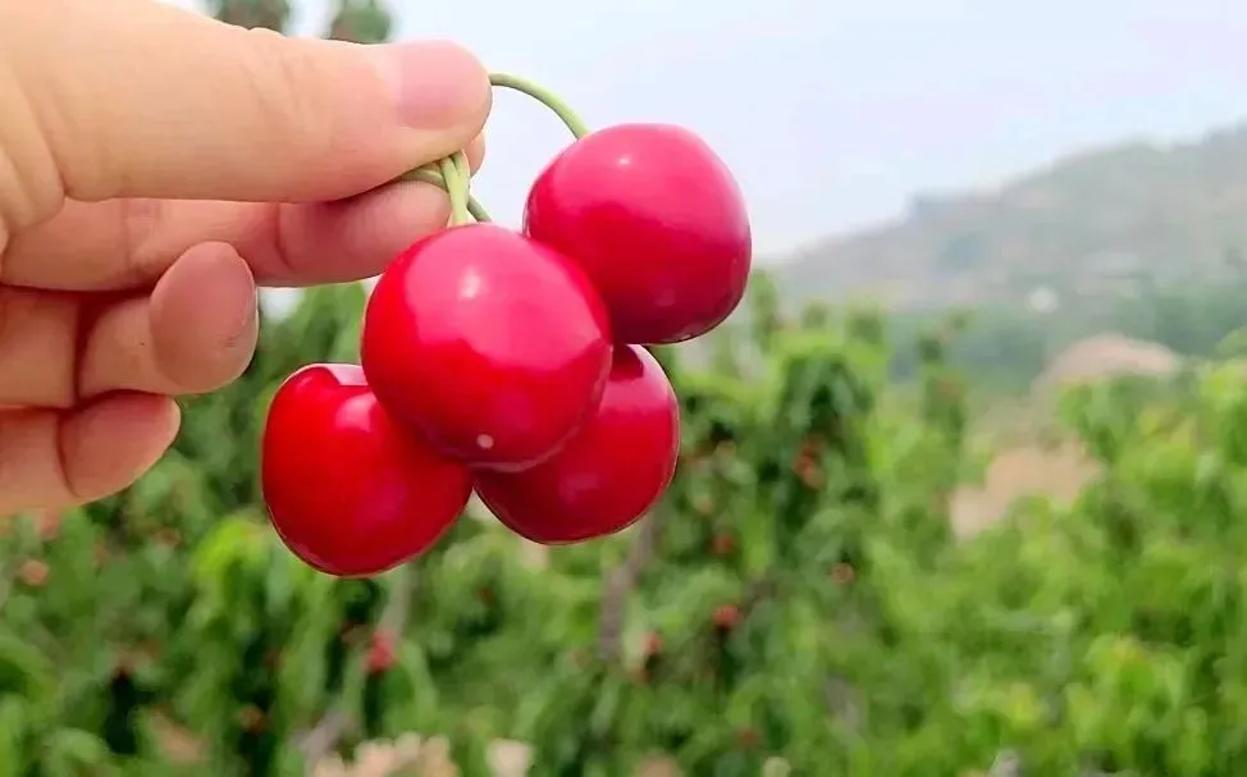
(1) How long is the cluster of cherries seen at (515, 356) please?
A: 4.0in
B: 2.5in
Solution: B: 2.5in
(2) Can I get the width of the cluster of cherries seen at (515, 356)?
A: 14.6in
B: 3.5in
C: 7.2in
D: 1.7in
Solution: D: 1.7in
(3) What width must the gripper clear to close on the red cherry seen at (488, 344)?
A: 0.5in
B: 0.2in
C: 1.0in
Solution: C: 1.0in
